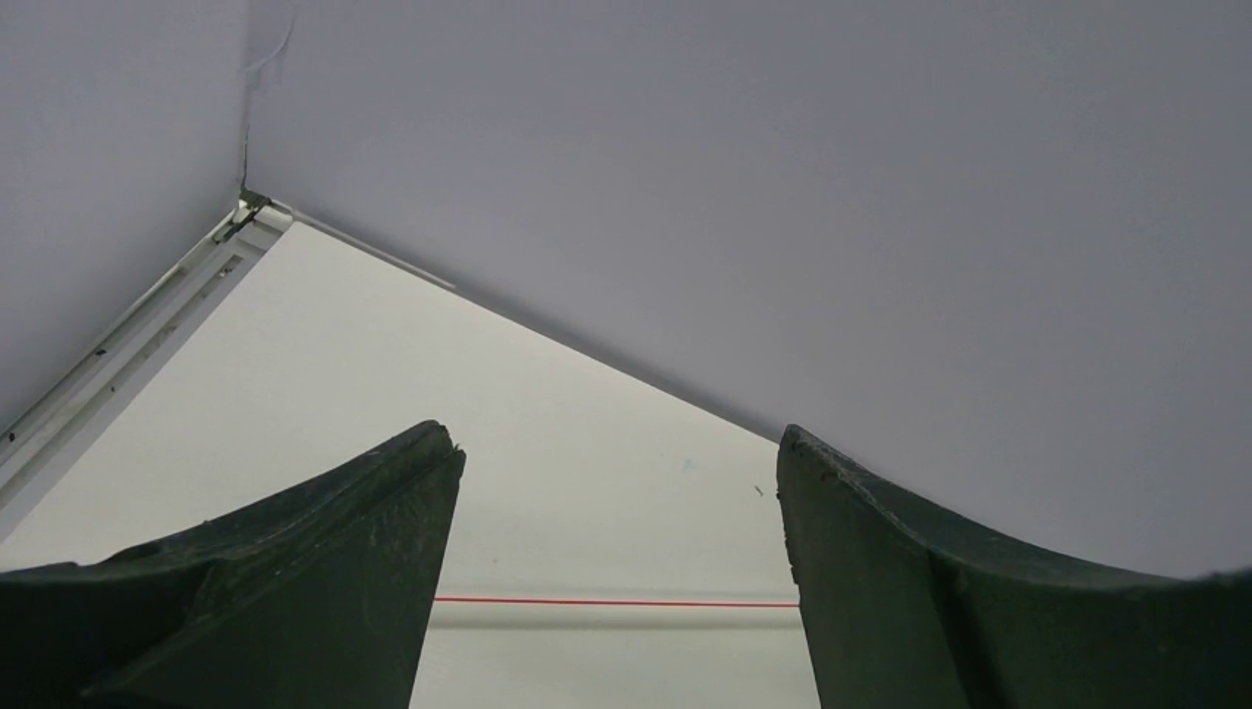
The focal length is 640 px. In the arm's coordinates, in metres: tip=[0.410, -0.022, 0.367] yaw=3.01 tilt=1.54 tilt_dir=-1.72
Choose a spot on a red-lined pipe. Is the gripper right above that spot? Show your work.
Red-lined pipe: pixel (619, 609)
Where the gripper would land: (384, 692)
Error right in the image ≈ 0.167 m
Error up in the image ≈ 0.078 m
Image right, in the arm's axes = (cos(yaw), sin(yaw)) = (cos(3.01), sin(3.01)) = (-0.991, 0.131)
Image up, in the arm's axes = (-sin(yaw), cos(yaw)) = (-0.131, -0.991)
Move = error right · image right + error up · image up = 0.167 · (-0.991, 0.131) + 0.078 · (-0.131, -0.991) = (-0.176, -0.055) m
Goal = tip + move = (0.410, -0.022) + (-0.176, -0.055) = (0.234, -0.077) m
Distance to move = √((-0.176)² + (-0.055)²) = 0.184 m
Lined up (within 0.02 m)? 0.184 ≥ 0.02, so no
